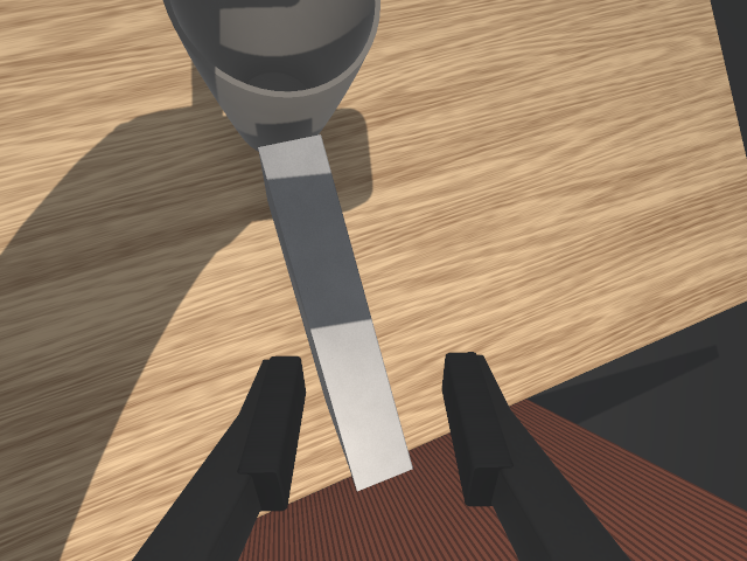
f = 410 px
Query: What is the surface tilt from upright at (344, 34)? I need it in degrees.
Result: 5
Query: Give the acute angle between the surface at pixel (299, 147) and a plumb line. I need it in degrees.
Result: 90
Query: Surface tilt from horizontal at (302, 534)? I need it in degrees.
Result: 90
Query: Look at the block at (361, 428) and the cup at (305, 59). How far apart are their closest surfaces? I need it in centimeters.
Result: 1.7
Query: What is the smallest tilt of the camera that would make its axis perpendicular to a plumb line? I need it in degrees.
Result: 77
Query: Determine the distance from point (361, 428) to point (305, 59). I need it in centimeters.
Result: 26.4
